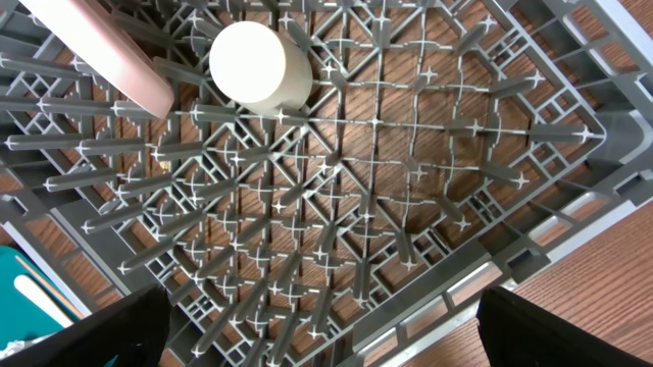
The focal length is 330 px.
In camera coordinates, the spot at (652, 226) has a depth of 32 cm.
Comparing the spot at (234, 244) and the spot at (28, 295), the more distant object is the spot at (28, 295).
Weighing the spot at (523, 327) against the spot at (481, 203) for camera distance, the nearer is the spot at (523, 327).
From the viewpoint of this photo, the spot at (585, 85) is 28 cm away.
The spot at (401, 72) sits 32 cm from the camera.
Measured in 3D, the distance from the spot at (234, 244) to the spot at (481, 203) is 25 cm.
